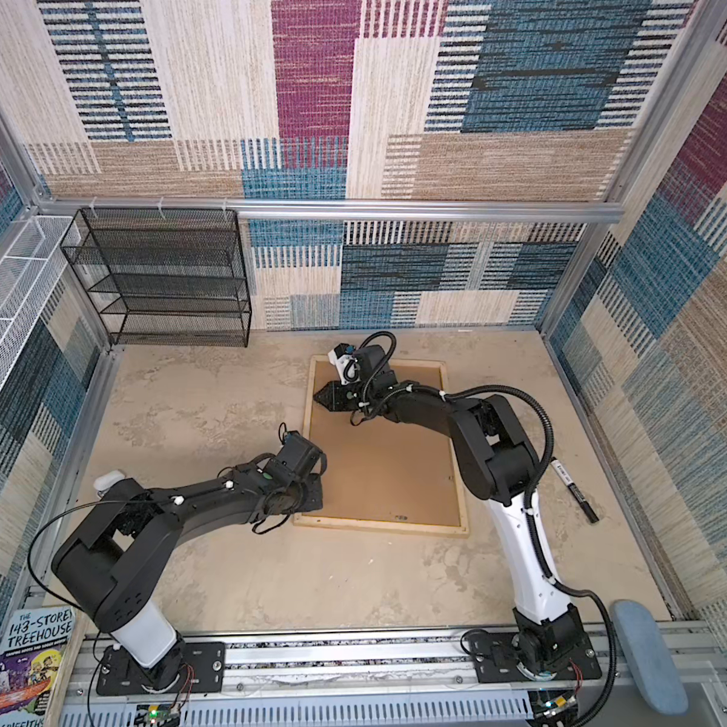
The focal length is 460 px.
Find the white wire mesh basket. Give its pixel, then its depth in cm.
(27, 274), 87.3 cm
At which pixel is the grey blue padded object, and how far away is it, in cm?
(637, 632), 75.6 cm
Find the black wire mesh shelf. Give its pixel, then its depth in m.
(152, 276), 1.124 m
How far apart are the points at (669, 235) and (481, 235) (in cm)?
35.1
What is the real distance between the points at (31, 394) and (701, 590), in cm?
130.3
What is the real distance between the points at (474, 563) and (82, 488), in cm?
79.8
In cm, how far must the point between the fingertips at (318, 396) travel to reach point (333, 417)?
9.5
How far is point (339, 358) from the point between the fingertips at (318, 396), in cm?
11.6
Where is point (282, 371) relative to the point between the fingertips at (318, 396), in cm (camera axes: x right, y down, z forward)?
-9.1, -6.1, 8.1
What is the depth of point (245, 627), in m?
0.79
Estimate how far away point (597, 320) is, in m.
1.06
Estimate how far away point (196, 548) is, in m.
0.88
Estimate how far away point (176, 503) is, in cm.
51.6
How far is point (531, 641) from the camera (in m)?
0.66
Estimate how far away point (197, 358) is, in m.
1.19
